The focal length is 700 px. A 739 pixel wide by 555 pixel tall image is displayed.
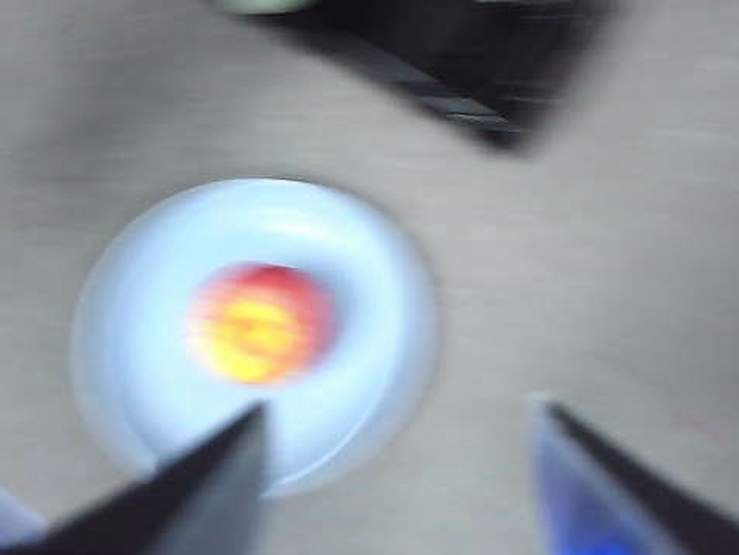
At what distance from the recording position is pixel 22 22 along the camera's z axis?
0.529 m

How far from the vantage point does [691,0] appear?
1.719ft

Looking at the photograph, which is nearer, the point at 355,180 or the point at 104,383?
the point at 104,383

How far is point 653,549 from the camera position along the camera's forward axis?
0.081 metres

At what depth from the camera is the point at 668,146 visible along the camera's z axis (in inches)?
19.38

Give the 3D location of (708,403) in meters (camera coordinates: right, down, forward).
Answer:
(0.220, 0.082, 0.444)

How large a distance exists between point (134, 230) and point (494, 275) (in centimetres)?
24.6

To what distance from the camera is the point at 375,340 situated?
45.8cm

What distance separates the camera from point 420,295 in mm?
466

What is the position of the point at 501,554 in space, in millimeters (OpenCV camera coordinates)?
(80, 169, 423)

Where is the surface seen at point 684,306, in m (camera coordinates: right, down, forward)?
(0.212, 0.019, 0.461)

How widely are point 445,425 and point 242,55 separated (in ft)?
0.988

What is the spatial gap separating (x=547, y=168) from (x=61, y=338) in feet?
1.133

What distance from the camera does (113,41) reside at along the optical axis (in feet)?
1.713

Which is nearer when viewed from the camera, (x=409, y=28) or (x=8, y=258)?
(x=8, y=258)

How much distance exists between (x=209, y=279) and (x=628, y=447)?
0.293 metres

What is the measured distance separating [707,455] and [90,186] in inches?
17.53

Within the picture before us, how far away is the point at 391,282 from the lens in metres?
0.467

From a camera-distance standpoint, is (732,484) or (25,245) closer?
(732,484)

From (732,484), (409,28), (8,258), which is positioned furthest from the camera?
(409,28)

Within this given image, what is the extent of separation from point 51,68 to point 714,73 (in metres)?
0.482

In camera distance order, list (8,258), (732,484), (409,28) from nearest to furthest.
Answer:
1. (732,484)
2. (8,258)
3. (409,28)

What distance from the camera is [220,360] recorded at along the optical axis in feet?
1.298
